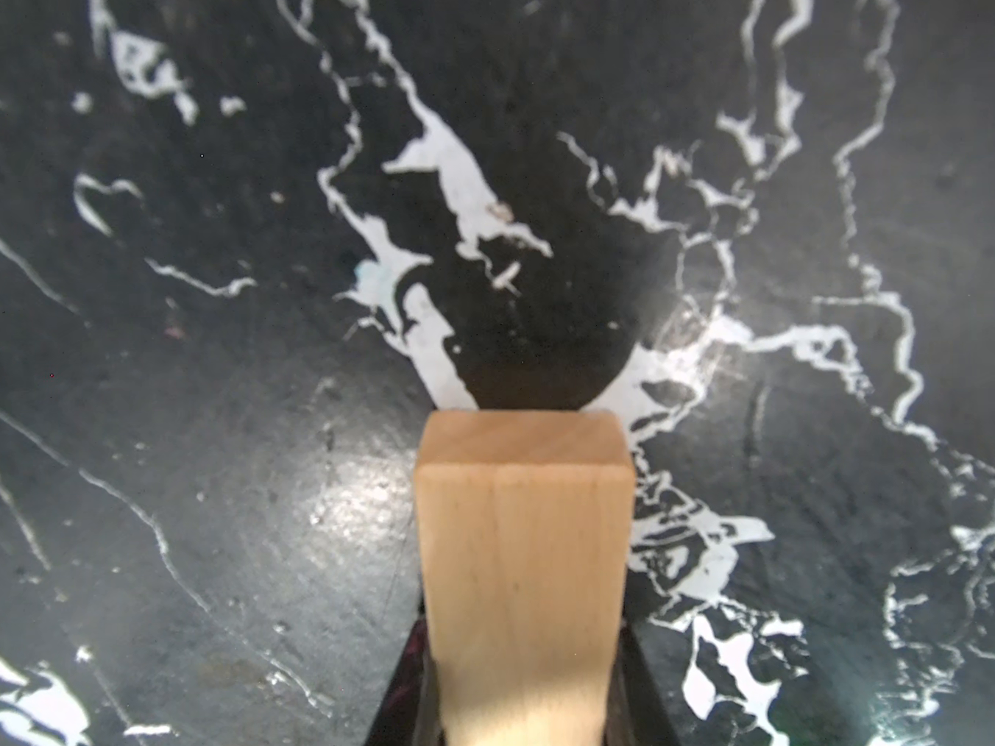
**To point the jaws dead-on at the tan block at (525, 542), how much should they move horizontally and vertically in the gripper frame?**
0.1 cm left, 3.9 cm up.

